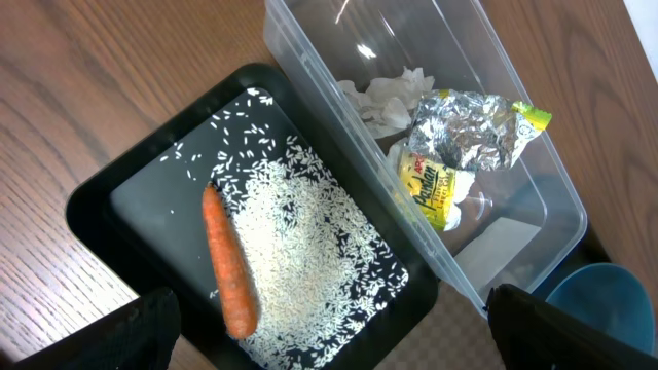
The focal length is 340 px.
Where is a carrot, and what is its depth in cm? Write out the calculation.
Location: (231, 275)
Edge pixels: (213, 185), (245, 337)
Size in pixels = √((245 - 213)² + (337 - 185)²) = 155 px
Actual size ≈ 12.9 cm
Depth = focal length · actual size / size in pixels = 340 · 12.9 / 155 = 28.3 cm
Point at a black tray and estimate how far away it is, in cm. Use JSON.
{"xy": [104, 219], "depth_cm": 26.3}
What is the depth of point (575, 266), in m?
0.420
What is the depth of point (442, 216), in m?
0.312
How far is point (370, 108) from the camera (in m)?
0.285
